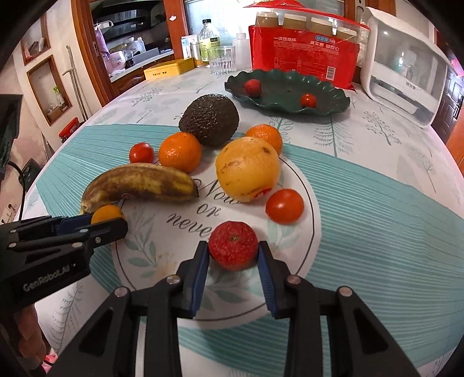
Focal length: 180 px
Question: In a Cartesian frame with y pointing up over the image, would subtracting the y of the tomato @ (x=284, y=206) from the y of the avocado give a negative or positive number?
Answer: Positive

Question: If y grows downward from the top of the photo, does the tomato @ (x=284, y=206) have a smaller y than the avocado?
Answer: No

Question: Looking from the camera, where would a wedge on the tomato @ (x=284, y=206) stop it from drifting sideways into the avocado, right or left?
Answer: Left

